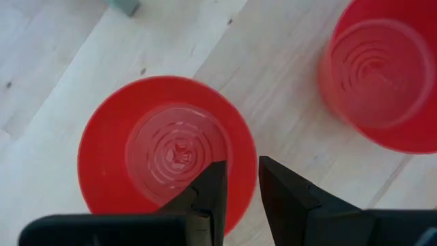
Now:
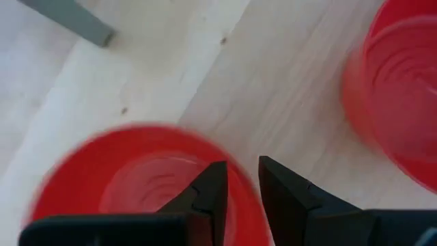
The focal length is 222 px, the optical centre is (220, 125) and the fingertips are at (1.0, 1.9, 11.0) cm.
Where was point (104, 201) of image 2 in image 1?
[127, 148]
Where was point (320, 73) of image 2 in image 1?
[302, 56]
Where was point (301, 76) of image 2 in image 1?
[287, 56]
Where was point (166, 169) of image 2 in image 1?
[179, 118]
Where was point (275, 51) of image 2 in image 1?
[269, 35]
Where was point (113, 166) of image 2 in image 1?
[132, 115]
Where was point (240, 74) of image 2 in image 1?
[240, 50]
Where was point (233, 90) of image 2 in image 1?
[234, 62]
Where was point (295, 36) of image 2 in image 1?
[286, 24]
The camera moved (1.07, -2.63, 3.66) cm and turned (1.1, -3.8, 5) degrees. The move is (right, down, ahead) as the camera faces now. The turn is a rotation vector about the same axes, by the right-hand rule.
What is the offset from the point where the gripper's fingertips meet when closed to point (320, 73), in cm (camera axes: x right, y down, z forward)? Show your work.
Match in image 1: (302, 56)
Lens distortion: small
Without the rotation = (302, 56) rotated by (-1.1, 3.8, -5) degrees = (312, 51)
Disparity in y = 51 − 73 = -22 px
Pixels from centre = 51 − 125 = -74 px
Depth = (focal length × move down − pixels from centre × move ahead) ÷ disparity = (222 × (-2.63) − (-74) × 3.66) ÷ (-22) = (-583.86 − (-270.84)) ÷ (-22) = -313.02 ÷ (-22) = 14.2 cm
Right of the camera = (x − centre x) × depth ÷ focal length = (320 − 220) × 14.2 ÷ 222 = 6.4 cm
Down from the camera = (y − centre y) × depth ÷ focal length = (73 − 125) × 14.2 ÷ 222 = -3.3 cm
Offset = (right, down, depth) − fingertips = (6.4, -3.3, 14.2) − (1.0, 1.9, 11.0) = (5.4, -5.2, 3.2) cm
Between the fingers? no
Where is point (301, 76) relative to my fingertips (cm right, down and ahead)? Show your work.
Match in image 1: (287, 56)
Lens distortion: small
Without the rotation = (287, 56) rotated by (-1.1, 3.8, -5) degrees = (297, 53)
Disparity in y = 53 − 76 = -23 px
Pixels from centre = 53 − 125 = -72 px
Depth = (focal length × move down − pixels from centre × move ahead) ÷ disparity = (222 × (-2.63) − (-72) × 3.66) ÷ (-23) = (-583.86 − (-263.52)) ÷ (-23) = -320.34 ÷ (-23) = 13.9 cm
Right of the camera = (x − centre x) × depth ÷ focal length = (301 − 220) × 13.9 ÷ 222 = 5.1 cm
Down from the camera = (y − centre y) × depth ÷ focal length = (76 − 125) × 13.9 ÷ 222 = -3.1 cm
Offset = (right, down, depth) − fingertips = (5.1, -3.1, 13.9) − (1.0, 1.9, 11.0) = (4.1, -5.0, 2.9) cm
Between the fingers? no
